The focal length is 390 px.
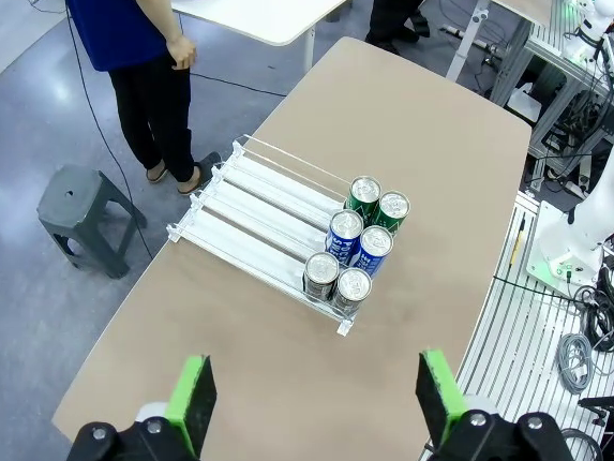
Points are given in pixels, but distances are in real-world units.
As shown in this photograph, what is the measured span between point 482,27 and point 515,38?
30.04 inches

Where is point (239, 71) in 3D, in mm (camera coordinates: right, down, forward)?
(-411, -963, 2183)

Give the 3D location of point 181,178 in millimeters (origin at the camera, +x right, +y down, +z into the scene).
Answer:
(-563, -234, 1664)

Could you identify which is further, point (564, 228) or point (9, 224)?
point (9, 224)

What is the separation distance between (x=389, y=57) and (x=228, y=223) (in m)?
0.654

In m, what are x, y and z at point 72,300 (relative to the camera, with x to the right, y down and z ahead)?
(-1.069, 0.312, 1.513)

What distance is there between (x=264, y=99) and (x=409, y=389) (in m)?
1.846

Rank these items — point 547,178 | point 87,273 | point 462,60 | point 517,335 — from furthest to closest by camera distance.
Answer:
point 547,178
point 462,60
point 87,273
point 517,335

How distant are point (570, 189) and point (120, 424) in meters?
2.397

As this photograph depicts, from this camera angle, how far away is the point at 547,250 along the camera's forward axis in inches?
34.63

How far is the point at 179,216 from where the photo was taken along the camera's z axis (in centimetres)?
175.3

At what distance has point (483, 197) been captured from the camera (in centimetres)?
80.4

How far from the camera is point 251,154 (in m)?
0.809

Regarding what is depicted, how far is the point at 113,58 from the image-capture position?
98.1cm

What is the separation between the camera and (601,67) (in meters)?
1.343

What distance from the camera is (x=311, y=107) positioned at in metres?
0.878

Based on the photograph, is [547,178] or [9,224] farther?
[547,178]

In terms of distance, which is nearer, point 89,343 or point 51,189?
point 51,189

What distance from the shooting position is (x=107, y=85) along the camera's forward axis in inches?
82.65

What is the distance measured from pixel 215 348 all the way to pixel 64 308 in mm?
1286

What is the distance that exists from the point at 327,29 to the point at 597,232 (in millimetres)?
2304

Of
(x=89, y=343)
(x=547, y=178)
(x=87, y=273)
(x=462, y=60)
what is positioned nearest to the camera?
(x=89, y=343)

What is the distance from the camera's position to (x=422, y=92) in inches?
36.74
